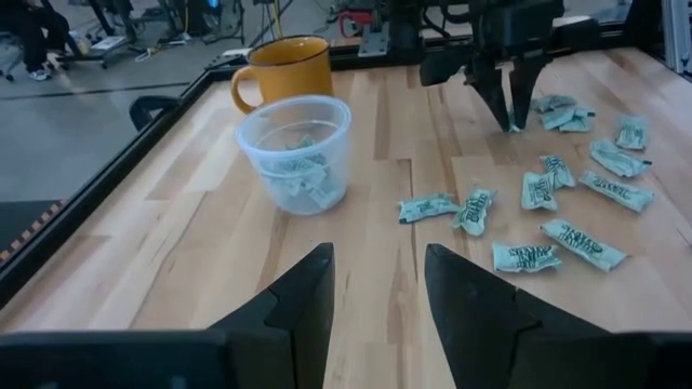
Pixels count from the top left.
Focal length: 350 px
Which way should you move, and how far in each direction, so you point directly at the orange mug seen at (289, 69) (centimeters)? Roughly is fine. Return JSON. Positive means right and down.
Answer:
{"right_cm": -8, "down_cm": -6}
fingertips to the orange mug seen at (289, 69), forward component along the gripper's pointing direction only (centimeters)? Roughly is fine. Return JSON.
Answer:
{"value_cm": 35}
Which way must you shift to be aligned with the pale green sachet seen at (601, 255): left or right? Return JSON.
Answer:
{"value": "right"}
Still short of the pale green sachet seen at (601, 255) after the jaws advance 9 cm straight ahead? Return JSON.
Answer:
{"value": true}
